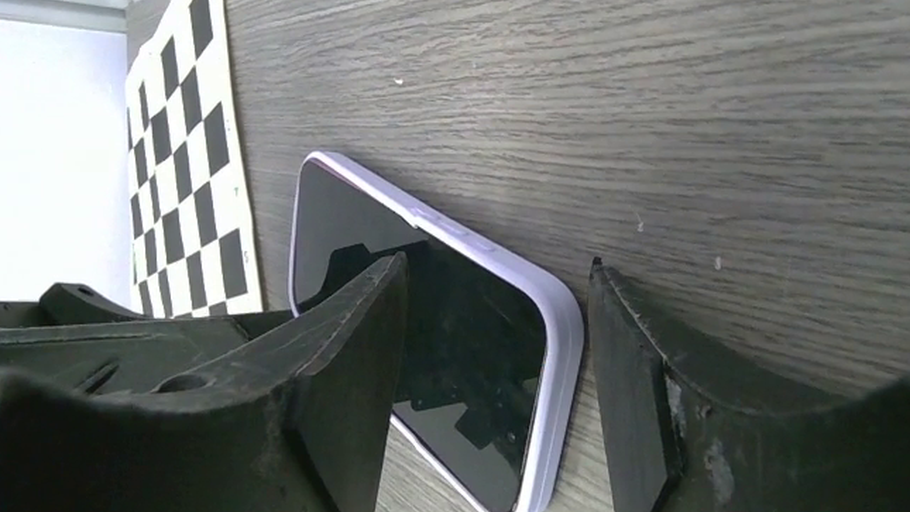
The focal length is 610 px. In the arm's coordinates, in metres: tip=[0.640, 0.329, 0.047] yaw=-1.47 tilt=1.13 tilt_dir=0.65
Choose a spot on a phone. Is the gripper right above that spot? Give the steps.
Phone: pixel (493, 343)
Spot straight below the gripper: (530, 273)
Offset right in the image: about -0.013 m
Offset up in the image: about -0.020 m
Image right, in the arm's axes = (cos(yaw), sin(yaw)) = (cos(-1.47), sin(-1.47)) = (0.101, -0.995)
Image up, in the arm's axes = (-sin(yaw), cos(yaw)) = (0.995, 0.101)
Move = offset right * image right + offset up * image up = -0.013 * (0.101, -0.995) + (-0.020) * (0.995, 0.101) = (-0.021, 0.011) m
New position = tip + move = (0.640, 0.329) + (-0.021, 0.011) = (0.619, 0.340) m
Length of the move = sqrt((-0.021)^2 + 0.011^2) = 0.024 m
Lined up (within 0.02 m)? 0.024 >= 0.02, so no
